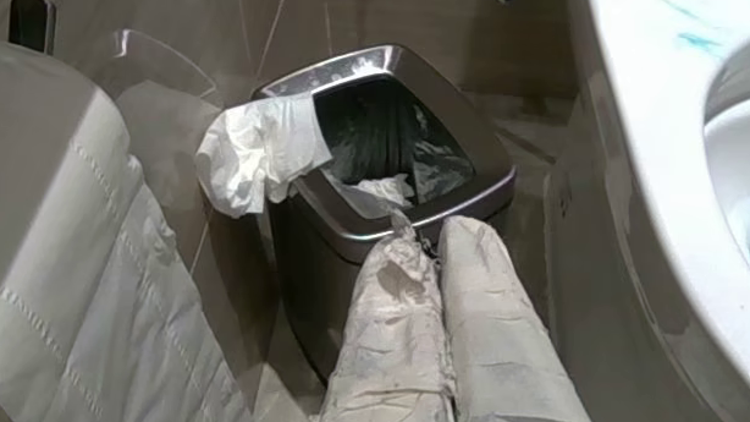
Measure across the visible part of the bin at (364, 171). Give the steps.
True size ~ 22.4 cm
Opposite edges: (273, 250), (457, 91)
Size in the image = sqrt((457 - 273)**2 + (250 - 91)**2) = 243 px
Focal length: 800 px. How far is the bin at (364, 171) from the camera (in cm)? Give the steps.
Depth = focal length * true size / size in the image = 800 * 22.4 / 243 = 73.7 cm
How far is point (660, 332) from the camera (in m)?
0.48
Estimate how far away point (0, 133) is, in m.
0.23
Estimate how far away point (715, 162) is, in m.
0.62
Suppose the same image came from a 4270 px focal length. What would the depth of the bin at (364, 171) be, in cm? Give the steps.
Depth = focal length * true size / size in the image = 4270 * 22.4 / 243 = 393.6 cm
